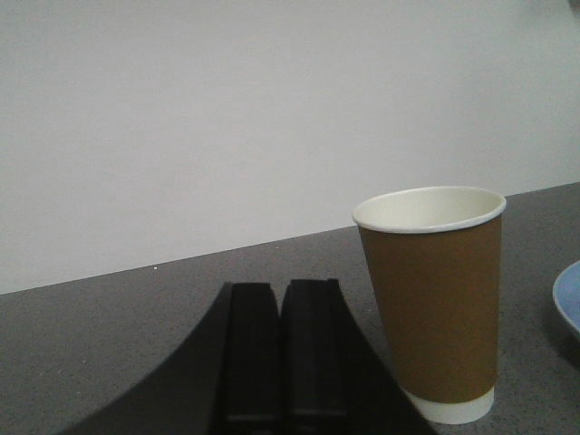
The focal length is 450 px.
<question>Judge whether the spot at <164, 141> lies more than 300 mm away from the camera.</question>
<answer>Yes.</answer>
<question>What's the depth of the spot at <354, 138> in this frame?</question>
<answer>681 mm.</answer>
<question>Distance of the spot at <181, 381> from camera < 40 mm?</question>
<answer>No.</answer>
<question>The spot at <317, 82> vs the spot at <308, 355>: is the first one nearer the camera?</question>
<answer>No.</answer>
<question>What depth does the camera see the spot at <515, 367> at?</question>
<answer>318 mm.</answer>
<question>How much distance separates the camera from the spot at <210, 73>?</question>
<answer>644 mm.</answer>
